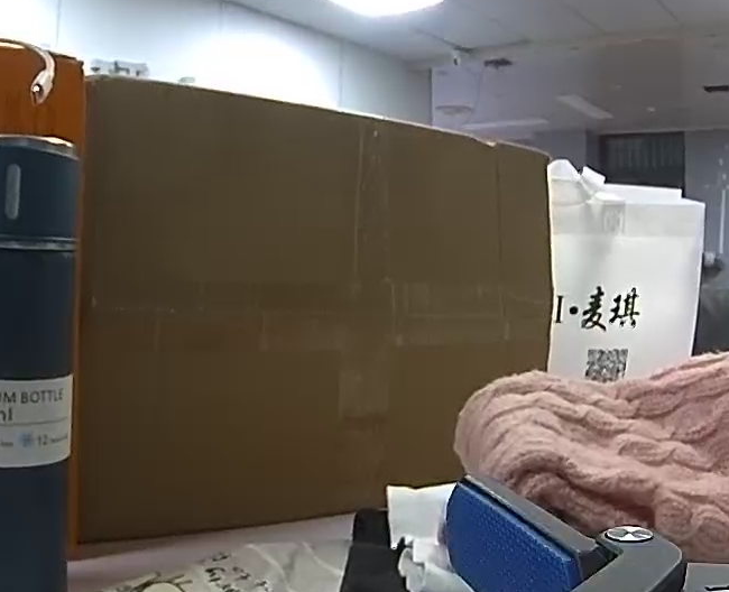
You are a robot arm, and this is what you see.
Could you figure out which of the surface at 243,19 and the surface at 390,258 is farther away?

the surface at 243,19

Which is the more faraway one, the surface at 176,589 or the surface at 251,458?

the surface at 251,458

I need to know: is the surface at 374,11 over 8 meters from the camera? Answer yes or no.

no

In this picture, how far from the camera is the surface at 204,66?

4.829 meters

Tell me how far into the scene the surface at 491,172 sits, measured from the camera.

0.660 meters

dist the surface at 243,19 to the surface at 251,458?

4.924 meters

